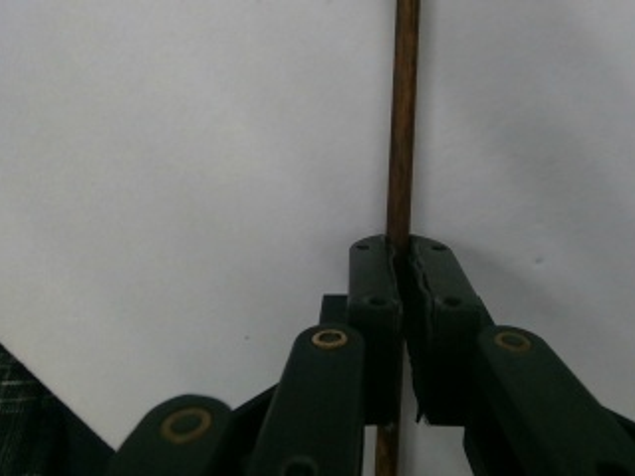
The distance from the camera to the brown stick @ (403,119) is 10.1 centimeters.
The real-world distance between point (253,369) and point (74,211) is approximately 6.2 centimeters.
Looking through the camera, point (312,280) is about 11.1 centimeters away.
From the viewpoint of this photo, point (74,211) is 11.7 centimeters away.
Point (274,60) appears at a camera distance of 10.4 centimeters.
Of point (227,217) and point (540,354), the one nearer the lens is point (540,354).
